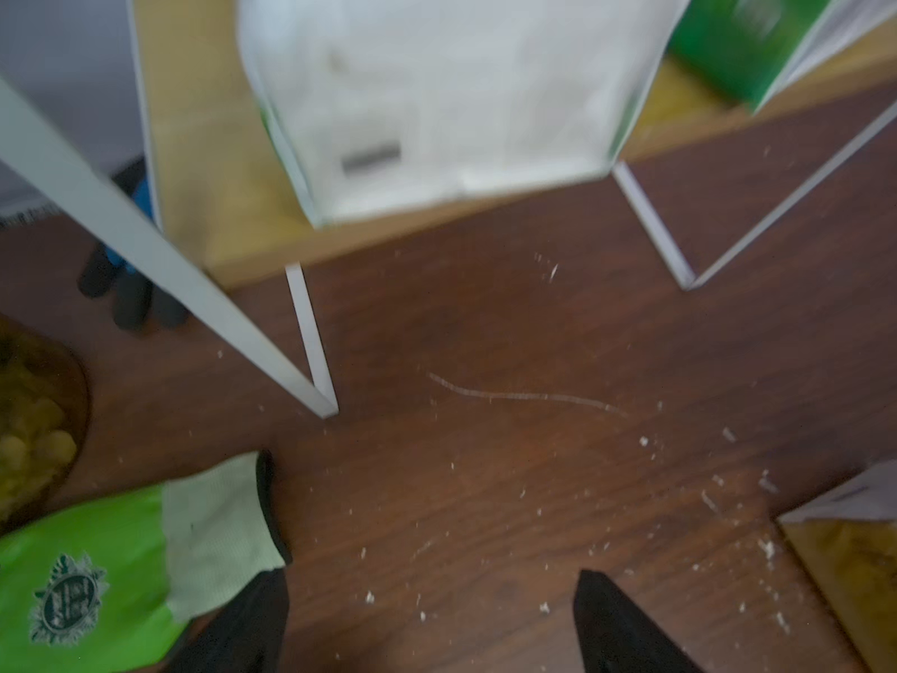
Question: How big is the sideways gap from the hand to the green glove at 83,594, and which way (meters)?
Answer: Around 0.190 m left.

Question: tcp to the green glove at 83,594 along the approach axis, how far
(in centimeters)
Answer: Looks like 7.1 cm.

